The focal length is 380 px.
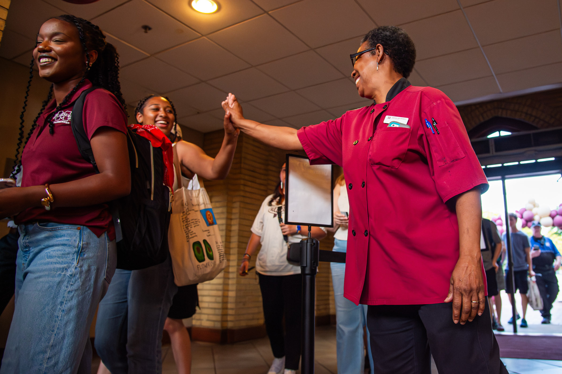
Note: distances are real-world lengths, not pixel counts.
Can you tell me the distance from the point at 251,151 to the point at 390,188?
17.1 ft

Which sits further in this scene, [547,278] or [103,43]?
[547,278]

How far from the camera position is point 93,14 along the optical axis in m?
3.45

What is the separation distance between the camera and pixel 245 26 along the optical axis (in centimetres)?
362

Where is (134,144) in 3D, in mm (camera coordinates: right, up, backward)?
(-515, 148, -1335)

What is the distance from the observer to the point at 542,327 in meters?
6.24

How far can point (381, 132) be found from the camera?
4.21 ft

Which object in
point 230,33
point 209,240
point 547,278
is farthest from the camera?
point 547,278

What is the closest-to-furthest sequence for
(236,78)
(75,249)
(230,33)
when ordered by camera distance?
(75,249) < (230,33) < (236,78)

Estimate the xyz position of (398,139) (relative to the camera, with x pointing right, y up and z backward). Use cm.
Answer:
(38, 15, -124)

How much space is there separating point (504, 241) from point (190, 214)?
6677 mm

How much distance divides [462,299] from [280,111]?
191 inches

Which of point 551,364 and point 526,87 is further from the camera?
point 526,87

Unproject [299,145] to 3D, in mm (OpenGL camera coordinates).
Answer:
(80, 183, -1680)

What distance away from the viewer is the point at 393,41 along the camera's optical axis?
4.90ft

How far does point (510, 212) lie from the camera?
21.6 feet

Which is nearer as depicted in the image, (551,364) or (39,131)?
(39,131)

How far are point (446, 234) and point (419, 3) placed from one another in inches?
109

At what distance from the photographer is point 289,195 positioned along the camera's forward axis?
178 centimetres

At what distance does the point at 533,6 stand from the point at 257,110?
348 cm

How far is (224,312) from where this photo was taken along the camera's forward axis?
5645mm

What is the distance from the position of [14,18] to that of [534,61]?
5309 millimetres

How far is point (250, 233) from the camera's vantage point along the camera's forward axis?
628 cm
